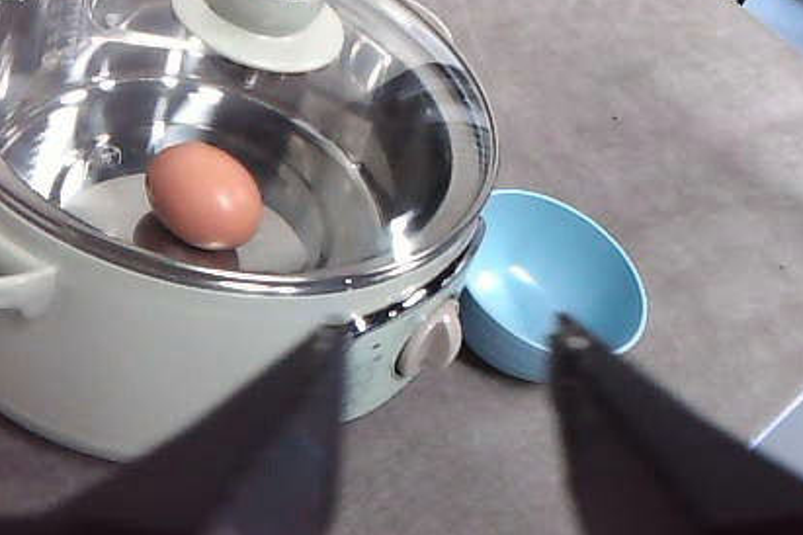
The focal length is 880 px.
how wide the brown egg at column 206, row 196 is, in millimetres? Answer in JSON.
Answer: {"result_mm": 55}
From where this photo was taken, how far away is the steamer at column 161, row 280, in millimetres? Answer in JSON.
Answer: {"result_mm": 286}
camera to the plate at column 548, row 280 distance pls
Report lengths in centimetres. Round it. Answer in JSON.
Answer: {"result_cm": 53}
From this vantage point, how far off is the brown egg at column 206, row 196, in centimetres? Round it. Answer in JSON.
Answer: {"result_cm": 39}
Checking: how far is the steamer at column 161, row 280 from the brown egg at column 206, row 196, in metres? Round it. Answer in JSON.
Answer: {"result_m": 0.11}
